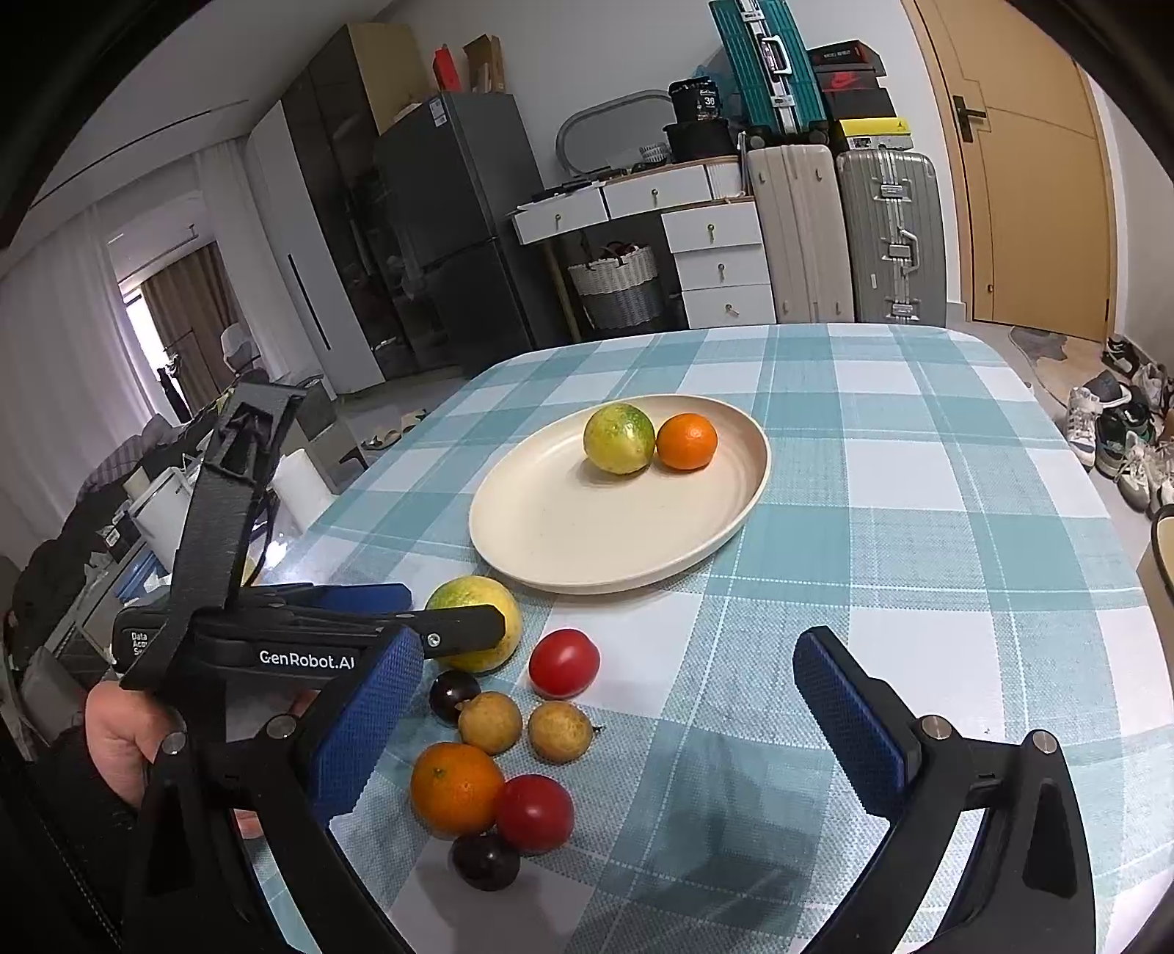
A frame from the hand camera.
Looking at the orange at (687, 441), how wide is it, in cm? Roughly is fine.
4 cm
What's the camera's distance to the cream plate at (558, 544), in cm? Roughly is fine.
28 cm
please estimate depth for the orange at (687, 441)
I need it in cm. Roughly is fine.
28 cm
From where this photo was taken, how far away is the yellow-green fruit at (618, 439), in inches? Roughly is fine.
11 in
